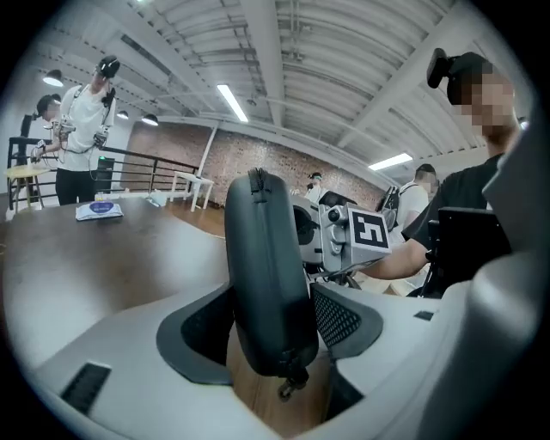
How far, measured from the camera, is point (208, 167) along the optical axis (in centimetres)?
377.9

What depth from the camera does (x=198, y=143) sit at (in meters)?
3.698

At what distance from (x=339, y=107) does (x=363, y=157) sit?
1935 mm

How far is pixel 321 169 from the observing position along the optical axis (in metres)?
3.511

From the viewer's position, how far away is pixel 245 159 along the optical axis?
3.692 meters

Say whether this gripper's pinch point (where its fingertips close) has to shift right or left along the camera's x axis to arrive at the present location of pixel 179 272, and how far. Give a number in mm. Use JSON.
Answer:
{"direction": "left", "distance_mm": 299}

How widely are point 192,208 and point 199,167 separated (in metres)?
1.742

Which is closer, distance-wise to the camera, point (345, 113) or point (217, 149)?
point (345, 113)

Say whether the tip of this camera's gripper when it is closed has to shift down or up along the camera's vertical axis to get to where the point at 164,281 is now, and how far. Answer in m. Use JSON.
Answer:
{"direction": "down", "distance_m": 0.136}

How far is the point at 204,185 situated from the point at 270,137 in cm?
244.2

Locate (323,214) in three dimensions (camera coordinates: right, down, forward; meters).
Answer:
(0.076, -0.002, 0.180)

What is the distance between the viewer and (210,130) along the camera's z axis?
142.18 inches

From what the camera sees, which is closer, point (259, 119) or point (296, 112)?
point (296, 112)

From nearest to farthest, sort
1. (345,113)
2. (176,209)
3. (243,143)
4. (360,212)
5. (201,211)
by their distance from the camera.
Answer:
(360,212) → (345,113) → (176,209) → (201,211) → (243,143)

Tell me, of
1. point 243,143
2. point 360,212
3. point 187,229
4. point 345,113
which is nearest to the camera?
point 360,212

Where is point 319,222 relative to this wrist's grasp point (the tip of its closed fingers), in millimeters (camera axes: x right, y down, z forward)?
(62, -44, 72)

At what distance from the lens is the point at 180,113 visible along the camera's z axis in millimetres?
3351

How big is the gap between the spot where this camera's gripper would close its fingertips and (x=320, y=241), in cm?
8.5

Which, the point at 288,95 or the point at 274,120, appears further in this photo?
the point at 274,120

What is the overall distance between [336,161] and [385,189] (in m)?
1.908

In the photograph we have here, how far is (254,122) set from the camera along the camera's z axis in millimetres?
2930

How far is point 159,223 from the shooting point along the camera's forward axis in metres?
0.525

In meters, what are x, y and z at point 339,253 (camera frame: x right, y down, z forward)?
(0.092, 0.052, 0.159)

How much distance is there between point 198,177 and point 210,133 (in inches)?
72.86

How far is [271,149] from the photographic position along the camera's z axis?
3.597 m

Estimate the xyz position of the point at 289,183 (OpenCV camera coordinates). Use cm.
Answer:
(51.9, -93.5, 367.4)

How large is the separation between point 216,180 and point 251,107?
2.381 metres
